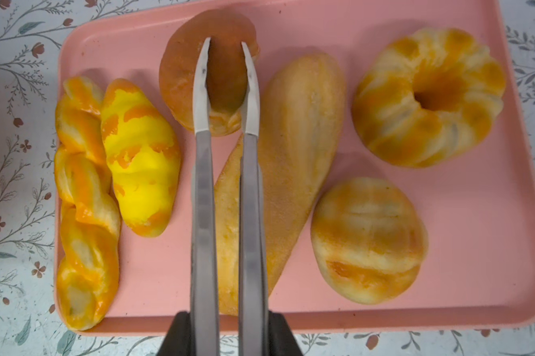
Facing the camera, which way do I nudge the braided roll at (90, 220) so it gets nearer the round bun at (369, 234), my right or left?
Left.
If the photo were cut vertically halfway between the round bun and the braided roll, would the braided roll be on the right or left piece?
Left.
